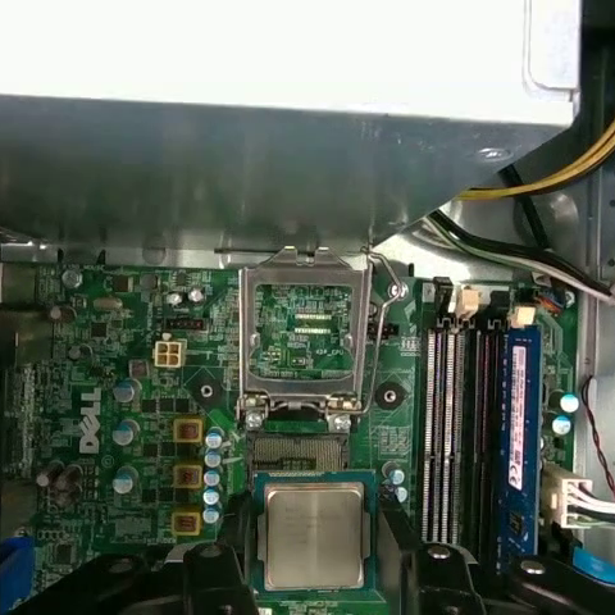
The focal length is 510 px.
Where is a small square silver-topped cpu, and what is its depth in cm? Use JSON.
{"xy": [315, 551], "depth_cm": 14.7}
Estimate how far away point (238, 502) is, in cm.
14.7
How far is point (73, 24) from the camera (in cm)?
6.5
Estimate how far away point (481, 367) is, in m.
0.206
